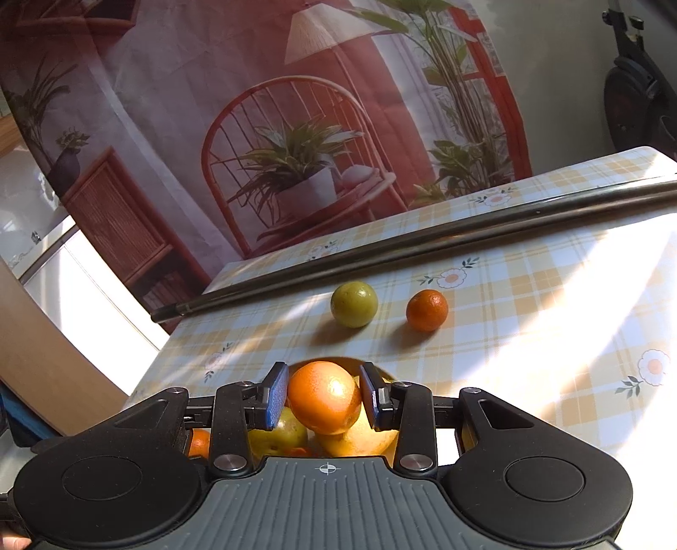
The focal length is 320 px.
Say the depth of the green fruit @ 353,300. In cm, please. Around 29.9 cm.
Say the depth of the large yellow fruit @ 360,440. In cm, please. Around 17.0 cm.
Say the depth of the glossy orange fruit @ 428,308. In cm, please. Around 25.2 cm.
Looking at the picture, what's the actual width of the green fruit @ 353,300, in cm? 4.6 cm wide.
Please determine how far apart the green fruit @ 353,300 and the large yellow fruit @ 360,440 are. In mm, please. I'd say 152 mm.
